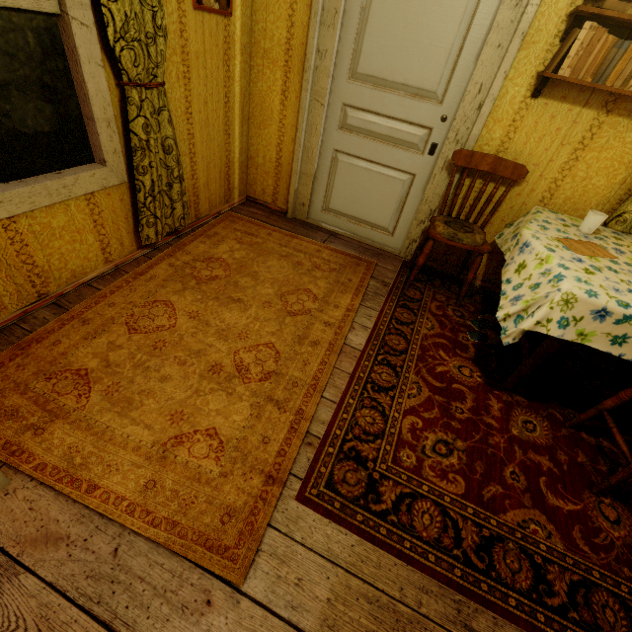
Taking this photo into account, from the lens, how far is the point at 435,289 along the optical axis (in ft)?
9.61

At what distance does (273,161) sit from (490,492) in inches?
129

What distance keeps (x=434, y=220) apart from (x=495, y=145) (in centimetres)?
71

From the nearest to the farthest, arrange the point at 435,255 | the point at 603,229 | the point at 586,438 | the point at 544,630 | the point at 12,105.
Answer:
1. the point at 544,630
2. the point at 12,105
3. the point at 586,438
4. the point at 603,229
5. the point at 435,255

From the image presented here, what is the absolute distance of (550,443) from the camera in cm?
188

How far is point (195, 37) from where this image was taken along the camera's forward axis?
87.6 inches

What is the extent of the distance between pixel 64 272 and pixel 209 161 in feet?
5.04

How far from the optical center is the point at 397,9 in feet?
7.55

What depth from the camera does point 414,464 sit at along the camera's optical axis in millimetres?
1638

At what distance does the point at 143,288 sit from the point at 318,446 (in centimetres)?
163

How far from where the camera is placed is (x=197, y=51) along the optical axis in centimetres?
229

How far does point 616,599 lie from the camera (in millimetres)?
1350

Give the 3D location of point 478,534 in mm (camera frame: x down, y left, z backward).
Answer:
(999, -742, -1443)

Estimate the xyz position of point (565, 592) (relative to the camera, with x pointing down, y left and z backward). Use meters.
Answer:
(1.17, -1.05, -1.33)

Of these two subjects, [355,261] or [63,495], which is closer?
[63,495]

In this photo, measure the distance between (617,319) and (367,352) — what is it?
4.26 feet

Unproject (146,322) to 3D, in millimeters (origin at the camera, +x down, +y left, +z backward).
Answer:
(41, 1083, -2021)

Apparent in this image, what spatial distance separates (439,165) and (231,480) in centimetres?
280

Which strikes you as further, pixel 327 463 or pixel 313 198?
pixel 313 198

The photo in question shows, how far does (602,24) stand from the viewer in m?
1.94

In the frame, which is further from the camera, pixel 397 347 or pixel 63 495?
pixel 397 347

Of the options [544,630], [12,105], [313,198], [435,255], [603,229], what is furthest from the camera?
[313,198]

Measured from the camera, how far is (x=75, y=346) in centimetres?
180
